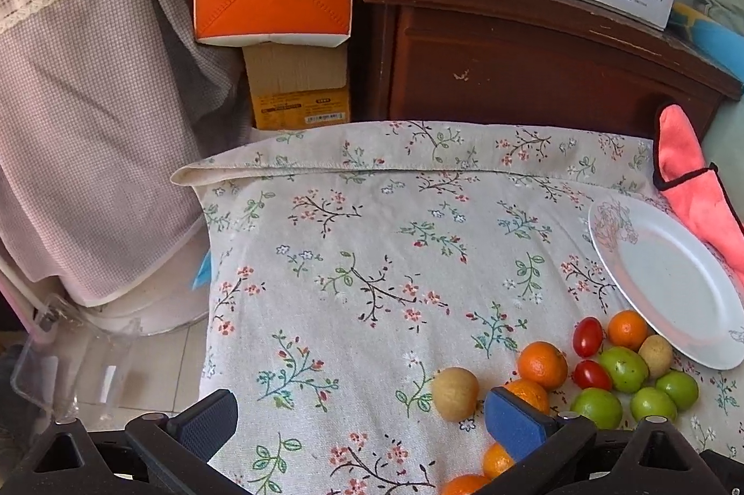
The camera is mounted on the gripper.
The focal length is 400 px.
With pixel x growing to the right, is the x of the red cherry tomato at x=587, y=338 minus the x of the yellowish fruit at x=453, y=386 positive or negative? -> positive
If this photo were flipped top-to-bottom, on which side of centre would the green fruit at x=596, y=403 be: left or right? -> right
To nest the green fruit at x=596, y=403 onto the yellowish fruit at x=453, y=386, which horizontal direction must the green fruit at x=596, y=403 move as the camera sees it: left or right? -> left
